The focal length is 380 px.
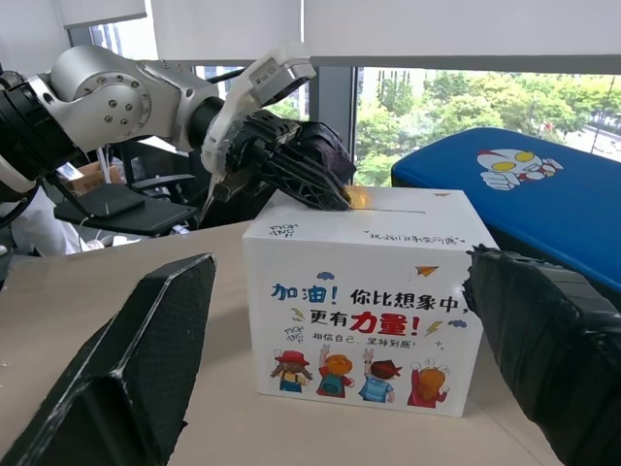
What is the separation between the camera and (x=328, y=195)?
290mm

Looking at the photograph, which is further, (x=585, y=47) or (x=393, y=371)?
(x=585, y=47)

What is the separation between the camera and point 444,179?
1.402 feet

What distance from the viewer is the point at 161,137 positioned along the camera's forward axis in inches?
12.43

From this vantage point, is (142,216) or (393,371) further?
(142,216)

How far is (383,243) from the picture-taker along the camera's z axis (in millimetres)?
247

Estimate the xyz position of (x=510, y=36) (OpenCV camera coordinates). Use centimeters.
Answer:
(26.8, -25.6, 48.9)

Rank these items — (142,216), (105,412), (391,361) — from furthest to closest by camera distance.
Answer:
(142,216) → (391,361) → (105,412)

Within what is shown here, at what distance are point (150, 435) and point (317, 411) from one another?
0.26m

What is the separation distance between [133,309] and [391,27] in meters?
0.67

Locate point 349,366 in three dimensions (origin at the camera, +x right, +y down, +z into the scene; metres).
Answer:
(0.033, 0.096, 0.280)

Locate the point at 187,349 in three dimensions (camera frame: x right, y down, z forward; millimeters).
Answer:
(-25, 24, 82)

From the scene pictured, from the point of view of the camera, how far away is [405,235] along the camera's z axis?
0.841 ft

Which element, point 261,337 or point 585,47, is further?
point 585,47

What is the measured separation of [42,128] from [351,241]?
0.741 ft

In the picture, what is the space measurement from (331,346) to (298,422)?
0.07 metres

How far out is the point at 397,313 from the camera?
258 mm

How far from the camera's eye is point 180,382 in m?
0.08

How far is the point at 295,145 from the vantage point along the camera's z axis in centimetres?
30.1

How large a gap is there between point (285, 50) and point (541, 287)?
0.779 ft

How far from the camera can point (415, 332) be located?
259mm

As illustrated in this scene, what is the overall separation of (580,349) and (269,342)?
0.24 metres

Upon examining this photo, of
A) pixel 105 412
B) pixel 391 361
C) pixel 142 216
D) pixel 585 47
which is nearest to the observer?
pixel 105 412
